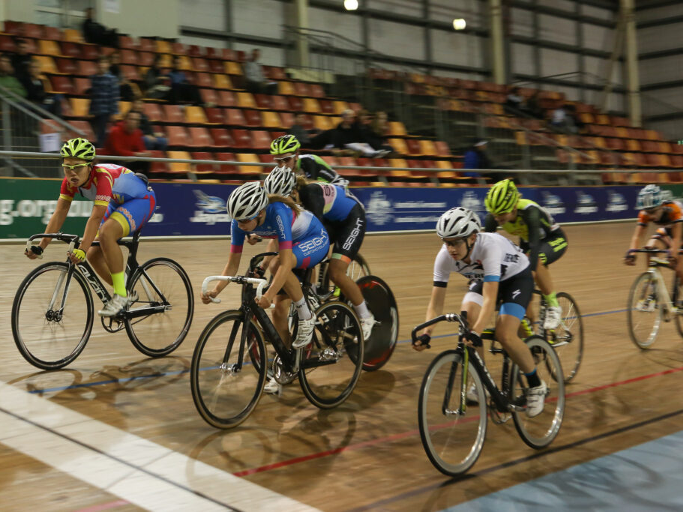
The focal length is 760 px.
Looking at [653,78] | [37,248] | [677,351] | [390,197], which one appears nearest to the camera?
[37,248]

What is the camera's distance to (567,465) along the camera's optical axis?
149 inches

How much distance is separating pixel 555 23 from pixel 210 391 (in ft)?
85.6

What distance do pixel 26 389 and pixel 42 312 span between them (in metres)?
0.56

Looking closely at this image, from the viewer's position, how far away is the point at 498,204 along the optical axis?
15.4 feet

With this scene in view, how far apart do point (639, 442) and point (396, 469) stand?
142 centimetres

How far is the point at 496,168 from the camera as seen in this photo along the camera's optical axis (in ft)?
51.8

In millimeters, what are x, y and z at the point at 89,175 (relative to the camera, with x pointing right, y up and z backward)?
(-1693, 539, -5107)

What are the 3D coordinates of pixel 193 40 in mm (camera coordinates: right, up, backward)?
(-3349, 4880, -17254)

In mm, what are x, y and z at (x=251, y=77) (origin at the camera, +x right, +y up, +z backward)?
(-1725, 3421, -14595)

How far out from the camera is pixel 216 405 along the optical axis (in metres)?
3.99

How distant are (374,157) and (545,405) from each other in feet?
26.3

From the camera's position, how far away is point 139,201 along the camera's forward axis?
17.9ft

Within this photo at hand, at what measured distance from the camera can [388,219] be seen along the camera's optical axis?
42.2 feet

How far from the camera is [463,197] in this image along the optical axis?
46.8 ft

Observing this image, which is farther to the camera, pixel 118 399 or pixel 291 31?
pixel 291 31

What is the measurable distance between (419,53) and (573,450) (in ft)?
65.6

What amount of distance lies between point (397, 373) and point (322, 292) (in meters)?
0.80

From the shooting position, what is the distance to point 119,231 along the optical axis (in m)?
5.26

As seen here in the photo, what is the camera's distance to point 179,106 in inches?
486

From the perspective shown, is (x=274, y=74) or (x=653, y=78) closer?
(x=274, y=74)

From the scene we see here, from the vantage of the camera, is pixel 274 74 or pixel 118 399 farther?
pixel 274 74

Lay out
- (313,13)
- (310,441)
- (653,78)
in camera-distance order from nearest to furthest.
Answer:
(310,441) → (313,13) → (653,78)
